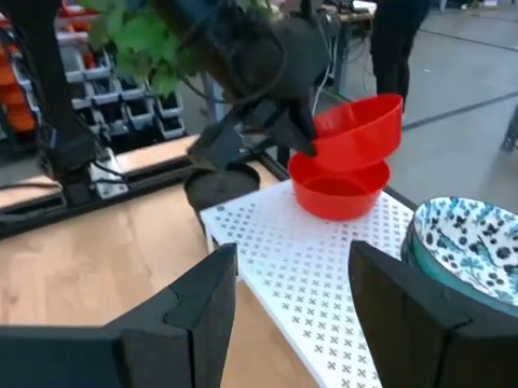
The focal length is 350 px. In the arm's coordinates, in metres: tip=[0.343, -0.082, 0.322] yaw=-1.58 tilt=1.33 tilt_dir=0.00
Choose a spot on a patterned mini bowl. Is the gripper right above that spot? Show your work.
Patterned mini bowl: at (474, 246)
Where the gripper would land: below the picture
Gap right in the picture ≈ 0.173 m
Gap up in the picture ≈ 0.150 m
Picture right, in the arm's axes = (cos(yaw), sin(yaw)) = (cos(-1.58), sin(-1.58)) = (-0.009, -1.000)
Picture up, in the arm's axes = (-sin(yaw), cos(yaw)) = (1.000, -0.009)
Move = gap right × picture right + gap up × picture up = 0.173 × (-0.009, -1.000) + 0.150 × (1.000, -0.009) = (0.148, -0.174) m
Goal = tip + move = (0.343, -0.082) + (0.148, -0.174) = (0.491, -0.256) m
Length of the move = √(0.148² + (-0.174)²) = 0.228 m
Lined up (within 0.02 m)? 0.228 ≥ 0.02, so no
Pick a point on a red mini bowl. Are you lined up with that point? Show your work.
Red mini bowl: at (356, 141)
Where the gripper would land: below the picture
Gap right in the picture ≈ 0.081 m
Gap up in the picture ≈ 0.227 m
Picture right, in the arm's axes = (cos(yaw), sin(yaw)) = (cos(-1.58), sin(-1.58)) = (-0.009, -1.000)
Picture up, in the arm's axes = (-sin(yaw), cos(yaw)) = (1.000, -0.009)
Move = gap right × picture right + gap up × picture up = 0.081 × (-0.009, -1.000) + 0.227 × (1.000, -0.009) = (0.226, -0.083) m
Goal = tip + move = (0.343, -0.082) + (0.226, -0.083) = (0.569, -0.165) m
Length of the move = √(0.226² + (-0.083)²) = 0.241 m
Lined up (within 0.02 m)? 0.241 ≥ 0.02, so no
